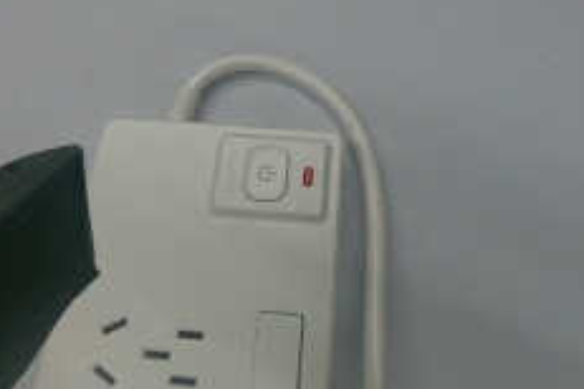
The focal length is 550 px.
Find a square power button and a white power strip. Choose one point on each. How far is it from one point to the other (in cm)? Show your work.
Square power button: pixel (271, 175), depth ≈ 18.1 cm
White power strip: pixel (188, 349), depth ≈ 16.1 cm
Offset across the image ≈ 5.5 cm
Depth offset = 18.1 - 16.1 = 2.0 cm
Straight-line distance = sqrt(offset across the image^2 + depth offset^2) = sqrt(5.5^2 + 2.0^2) = 5.9 cm
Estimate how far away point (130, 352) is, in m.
0.161
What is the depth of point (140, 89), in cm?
22.9
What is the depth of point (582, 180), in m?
0.207
